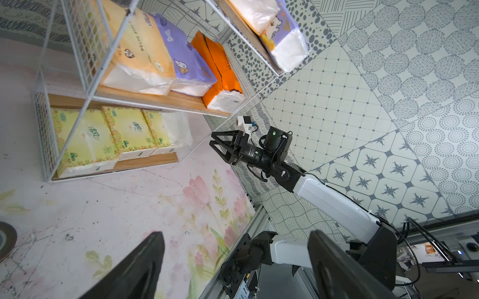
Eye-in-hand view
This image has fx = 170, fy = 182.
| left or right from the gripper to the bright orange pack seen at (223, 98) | Left. |
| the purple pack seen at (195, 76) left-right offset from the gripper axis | 8 cm left. |
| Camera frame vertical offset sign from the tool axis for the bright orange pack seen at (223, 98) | Up. |
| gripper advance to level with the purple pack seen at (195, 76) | 27 cm. |
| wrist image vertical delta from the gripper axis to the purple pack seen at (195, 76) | 5 cm up. |
